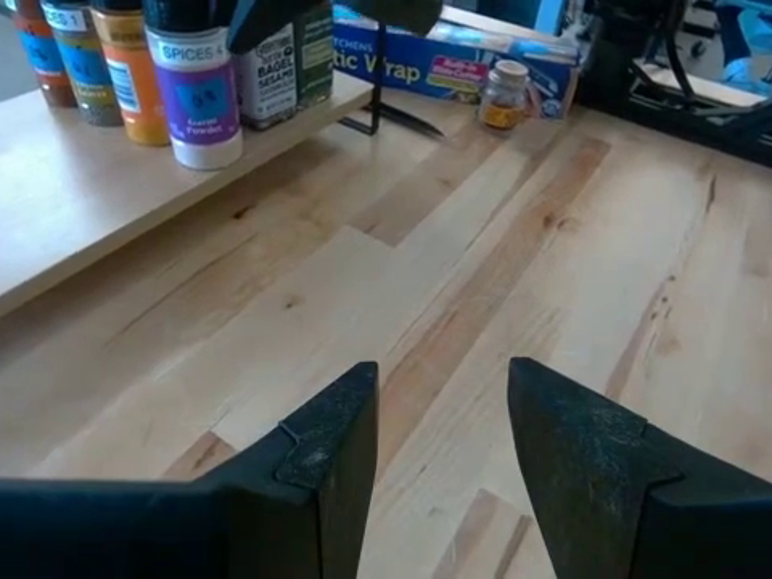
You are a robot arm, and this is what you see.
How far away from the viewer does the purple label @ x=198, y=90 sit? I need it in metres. 0.310 m
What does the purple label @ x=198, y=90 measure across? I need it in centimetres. 4.2 cm
